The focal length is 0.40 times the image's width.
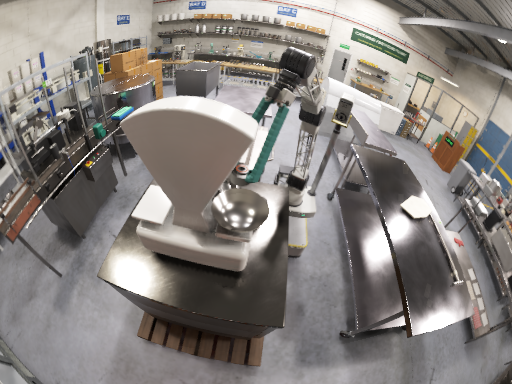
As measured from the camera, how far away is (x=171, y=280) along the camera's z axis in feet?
2.44

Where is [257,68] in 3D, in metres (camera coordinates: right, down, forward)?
(0.045, -3.709, 5.377)

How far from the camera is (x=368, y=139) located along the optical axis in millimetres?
2461

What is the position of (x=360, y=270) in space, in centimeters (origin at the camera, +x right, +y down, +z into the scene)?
(103.9, 78.0, 174.9)

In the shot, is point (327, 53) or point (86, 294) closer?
point (86, 294)

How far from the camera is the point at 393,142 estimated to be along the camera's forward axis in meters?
5.07

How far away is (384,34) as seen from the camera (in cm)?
560.7

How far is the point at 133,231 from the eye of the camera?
2.860ft

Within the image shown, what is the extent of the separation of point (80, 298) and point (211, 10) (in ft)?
32.40

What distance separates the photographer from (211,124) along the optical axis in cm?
44.0

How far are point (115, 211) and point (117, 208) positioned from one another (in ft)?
0.17

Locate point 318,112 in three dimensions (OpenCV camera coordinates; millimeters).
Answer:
(316, -402, 949)

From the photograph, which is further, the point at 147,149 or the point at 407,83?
the point at 407,83

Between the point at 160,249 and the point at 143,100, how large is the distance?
265.1cm

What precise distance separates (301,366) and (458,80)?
41.213ft

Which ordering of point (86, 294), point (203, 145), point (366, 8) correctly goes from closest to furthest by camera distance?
point (203, 145), point (86, 294), point (366, 8)

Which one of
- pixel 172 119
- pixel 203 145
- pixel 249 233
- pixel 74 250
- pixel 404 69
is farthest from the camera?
pixel 404 69

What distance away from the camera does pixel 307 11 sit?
5753 mm

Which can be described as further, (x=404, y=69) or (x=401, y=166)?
(x=404, y=69)

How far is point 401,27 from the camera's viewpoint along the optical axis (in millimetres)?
5163

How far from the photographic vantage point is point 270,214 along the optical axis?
1.08m

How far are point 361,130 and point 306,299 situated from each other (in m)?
2.22

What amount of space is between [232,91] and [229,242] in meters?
2.93
